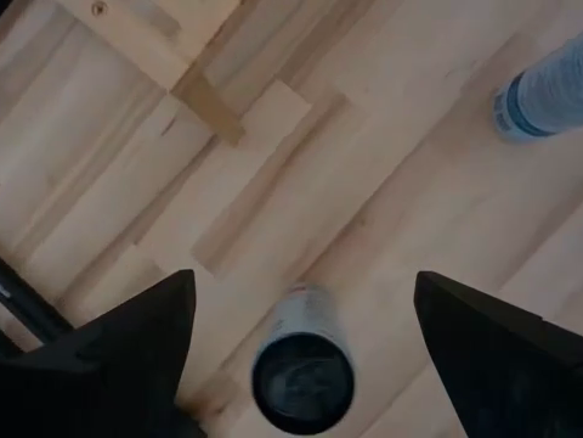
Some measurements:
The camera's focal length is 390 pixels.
fingertips to the can at (304, 369) along approach axis (m) = 0.071
Image vertical correction to aim the jaws at the can at (304, 369) = down
